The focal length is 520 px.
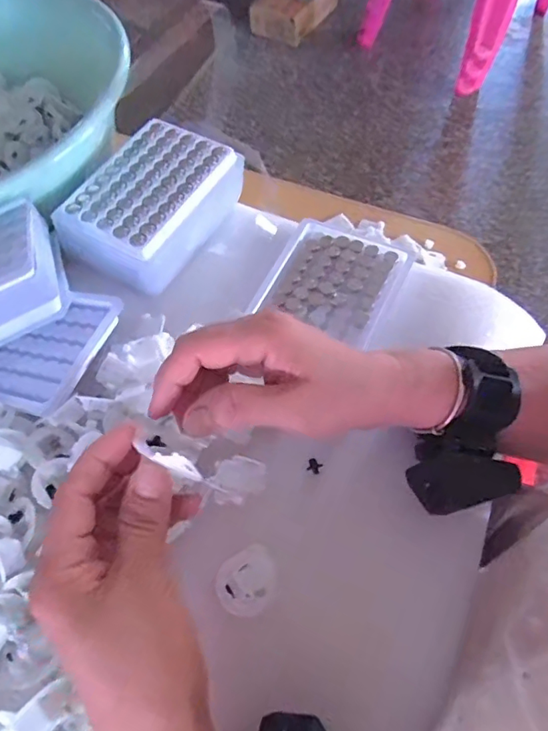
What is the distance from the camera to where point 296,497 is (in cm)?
32.8

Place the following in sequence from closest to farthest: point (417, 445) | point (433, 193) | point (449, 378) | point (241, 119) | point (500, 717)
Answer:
point (500, 717) → point (449, 378) → point (417, 445) → point (433, 193) → point (241, 119)

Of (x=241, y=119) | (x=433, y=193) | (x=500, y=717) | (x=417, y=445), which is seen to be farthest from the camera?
(x=241, y=119)

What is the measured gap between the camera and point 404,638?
29.8 cm

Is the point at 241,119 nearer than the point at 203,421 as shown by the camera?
No

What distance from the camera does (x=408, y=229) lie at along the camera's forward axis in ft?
1.424

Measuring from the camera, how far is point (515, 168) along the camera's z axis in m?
1.432

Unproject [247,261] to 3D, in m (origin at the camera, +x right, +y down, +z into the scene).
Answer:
(-0.022, -0.083, 0.415)

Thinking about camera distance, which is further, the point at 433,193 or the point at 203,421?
the point at 433,193

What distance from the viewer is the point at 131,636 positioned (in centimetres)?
21.0

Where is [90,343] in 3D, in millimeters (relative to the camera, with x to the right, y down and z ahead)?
(-126, -15, 356)

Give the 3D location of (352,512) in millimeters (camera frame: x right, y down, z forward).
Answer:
(50, 93, 327)

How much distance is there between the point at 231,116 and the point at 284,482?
4.857ft

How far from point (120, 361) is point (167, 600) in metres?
0.176

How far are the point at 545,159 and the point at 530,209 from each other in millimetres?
197

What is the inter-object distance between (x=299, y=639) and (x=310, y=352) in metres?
0.164

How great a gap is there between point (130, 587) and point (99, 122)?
1.186 feet

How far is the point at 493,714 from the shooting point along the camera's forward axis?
212 mm

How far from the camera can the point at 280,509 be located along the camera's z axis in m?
0.325

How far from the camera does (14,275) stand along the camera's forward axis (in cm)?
32.5

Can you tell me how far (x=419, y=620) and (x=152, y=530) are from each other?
17.2cm

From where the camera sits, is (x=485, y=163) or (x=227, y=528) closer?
(x=227, y=528)

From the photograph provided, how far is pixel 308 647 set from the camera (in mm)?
292
